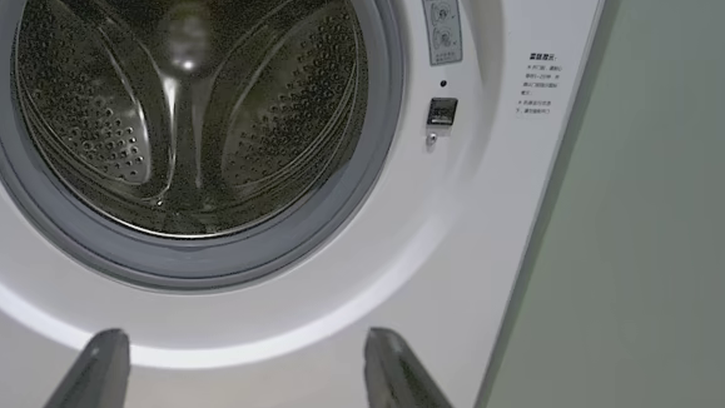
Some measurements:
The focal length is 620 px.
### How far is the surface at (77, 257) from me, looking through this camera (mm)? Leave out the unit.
499

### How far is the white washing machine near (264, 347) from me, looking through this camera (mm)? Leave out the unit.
570

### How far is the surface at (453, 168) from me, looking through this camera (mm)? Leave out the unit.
540

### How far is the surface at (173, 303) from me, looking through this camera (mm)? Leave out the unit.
537

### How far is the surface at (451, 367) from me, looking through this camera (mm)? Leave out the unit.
618

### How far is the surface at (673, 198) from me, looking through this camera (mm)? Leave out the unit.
590

